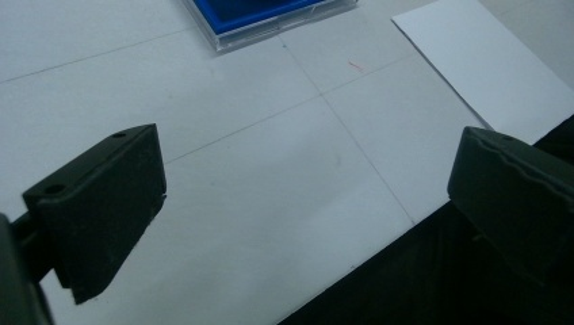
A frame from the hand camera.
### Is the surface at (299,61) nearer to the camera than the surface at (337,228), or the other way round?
the surface at (337,228)

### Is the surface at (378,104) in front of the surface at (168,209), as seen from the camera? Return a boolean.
false

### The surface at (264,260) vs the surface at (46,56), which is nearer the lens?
the surface at (264,260)

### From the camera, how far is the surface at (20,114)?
17 cm

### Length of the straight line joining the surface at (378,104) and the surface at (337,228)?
10 cm

